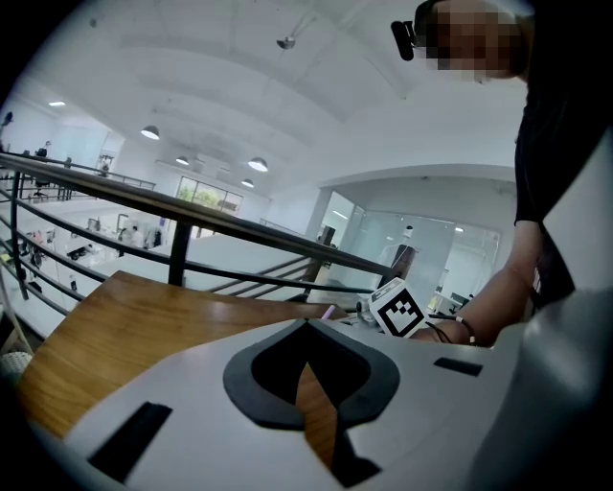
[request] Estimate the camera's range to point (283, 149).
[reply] Looks like 13.9 feet.
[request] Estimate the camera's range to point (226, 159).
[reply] Looks like 17.3 feet.
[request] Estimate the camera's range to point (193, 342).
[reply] Looks like 0.9 feet.
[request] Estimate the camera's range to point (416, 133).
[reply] Looks like 4.1 feet.
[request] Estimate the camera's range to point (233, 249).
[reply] Looks like 6.5 feet.
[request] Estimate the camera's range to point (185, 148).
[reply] Looks like 14.8 feet.
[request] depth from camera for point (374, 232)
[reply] That's 12.8 feet.
